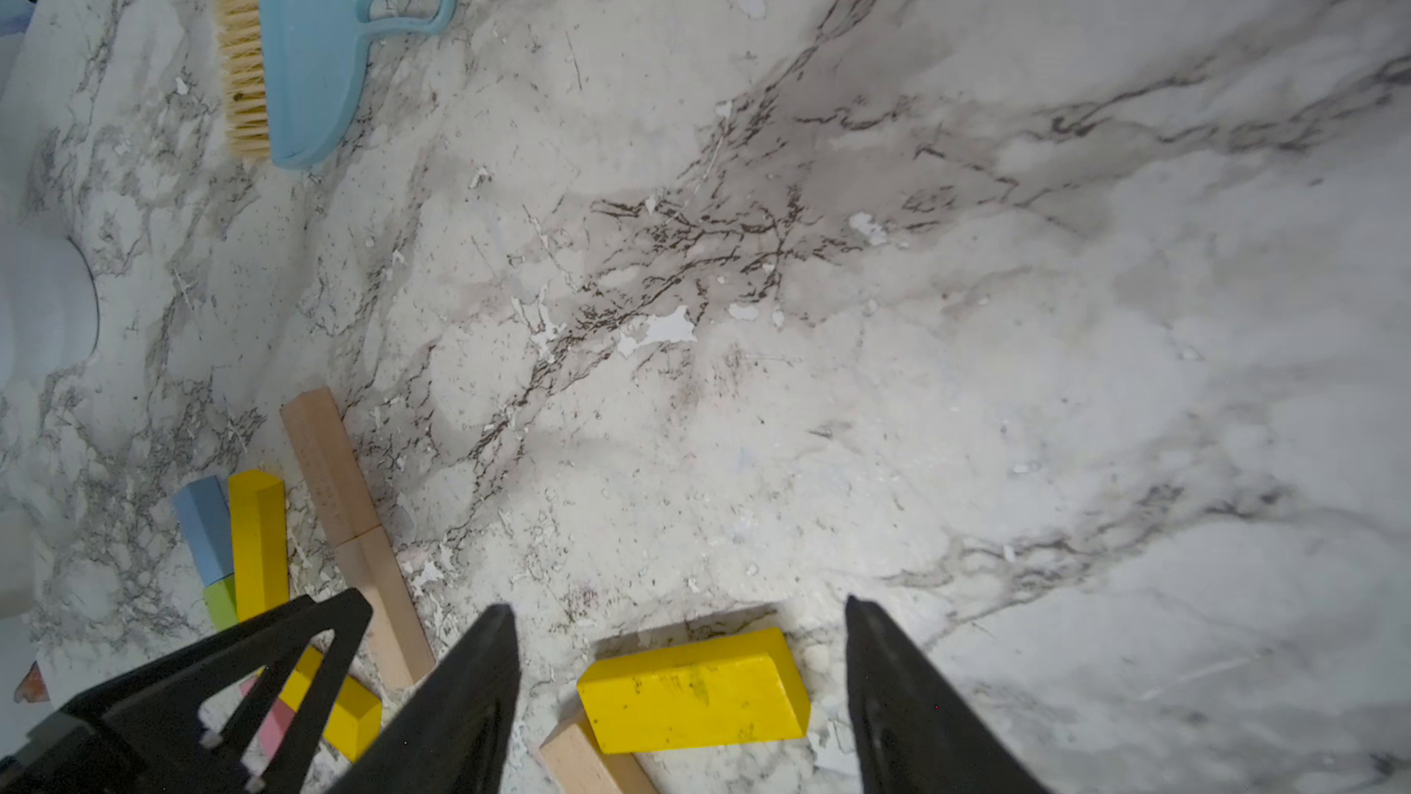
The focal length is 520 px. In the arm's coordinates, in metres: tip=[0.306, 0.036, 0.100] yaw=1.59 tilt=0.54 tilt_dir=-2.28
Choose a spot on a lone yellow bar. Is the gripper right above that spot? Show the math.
Lone yellow bar: at (693, 687)
Where the gripper would land: (782, 464)
Gap right in the picture ≈ -0.029 m
Gap up in the picture ≈ -0.079 m
Picture right, in the arm's axes = (cos(yaw), sin(yaw)) = (cos(1.59), sin(1.59)) = (-0.019, 1.000)
Picture up, in the arm's axes = (-sin(yaw), cos(yaw)) = (-1.000, -0.019)
Move = gap right · picture right + gap up · picture up = -0.029 · (-0.019, 1.000) + (-0.079) · (-1.000, -0.019) = (0.080, -0.027) m
Target = tip + move = (0.306, 0.036) + (0.080, -0.027) = (0.386, 0.009) m
Distance to move = √(0.080² + (-0.027)²) = 0.084 m
Lined up (within 0.02 m)? 0.084 ≥ 0.02, so no
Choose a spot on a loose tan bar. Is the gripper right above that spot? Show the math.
Loose tan bar: at (595, 767)
Where the gripper would land: (782, 464)
Gap right in the picture ≈ -0.073 m
Gap up in the picture ≈ -0.130 m
Picture right, in the arm's axes = (cos(yaw), sin(yaw)) = (cos(1.59), sin(1.59)) = (-0.019, 1.000)
Picture up, in the arm's axes = (-sin(yaw), cos(yaw)) = (-1.000, -0.019)
Move = gap right · picture right + gap up · picture up = -0.073 · (-0.019, 1.000) + (-0.130) · (-1.000, -0.019) = (0.131, -0.071) m
Target = tip + move = (0.306, 0.036) + (0.131, -0.071) = (0.437, -0.035) m
Distance to move = √(0.131² + (-0.071)²) = 0.149 m
Lined up (within 0.02 m)? 0.149 ≥ 0.02, so no
